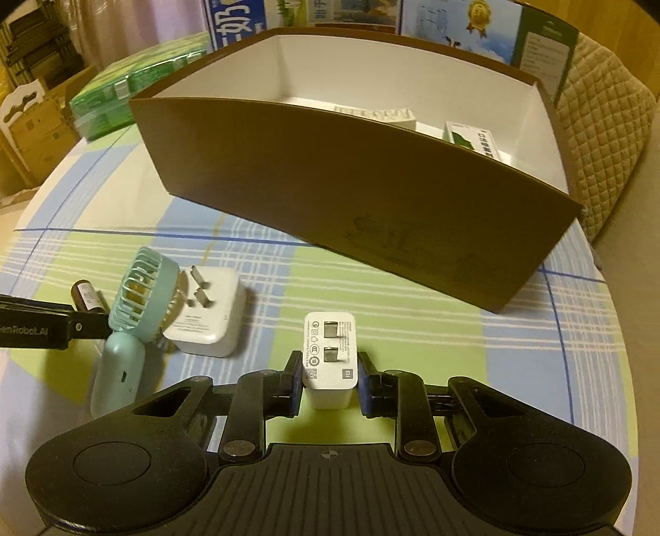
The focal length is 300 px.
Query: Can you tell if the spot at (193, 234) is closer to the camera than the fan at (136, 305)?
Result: no
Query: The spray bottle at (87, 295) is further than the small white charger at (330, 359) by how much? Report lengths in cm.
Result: 7.1 cm more distance.
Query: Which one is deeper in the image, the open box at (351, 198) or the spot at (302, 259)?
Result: The spot at (302, 259) lies farther out.
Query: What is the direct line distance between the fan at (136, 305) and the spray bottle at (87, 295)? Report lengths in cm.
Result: I get 8.6 cm.
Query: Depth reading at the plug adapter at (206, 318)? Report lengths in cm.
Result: The depth is 18.4 cm.
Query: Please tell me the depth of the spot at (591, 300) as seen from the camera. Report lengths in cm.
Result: Somewhere near 21.0 cm.
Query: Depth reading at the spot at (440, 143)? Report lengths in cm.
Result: It's about 12.9 cm away.
